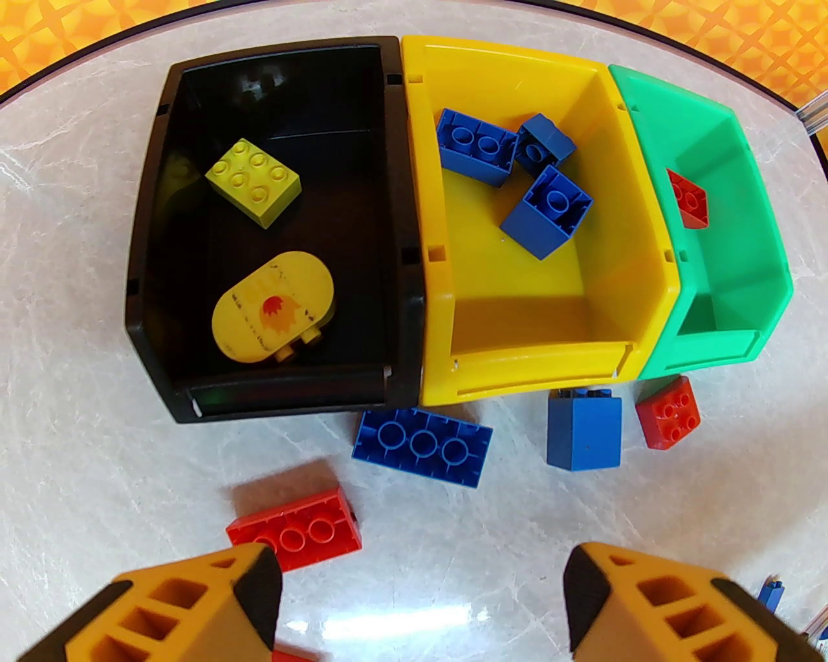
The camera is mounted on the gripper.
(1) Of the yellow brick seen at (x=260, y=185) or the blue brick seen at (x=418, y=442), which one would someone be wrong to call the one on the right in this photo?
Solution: the yellow brick
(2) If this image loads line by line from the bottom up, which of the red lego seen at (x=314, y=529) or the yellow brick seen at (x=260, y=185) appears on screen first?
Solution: the red lego
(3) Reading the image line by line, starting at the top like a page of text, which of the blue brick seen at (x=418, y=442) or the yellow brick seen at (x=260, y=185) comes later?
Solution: the blue brick
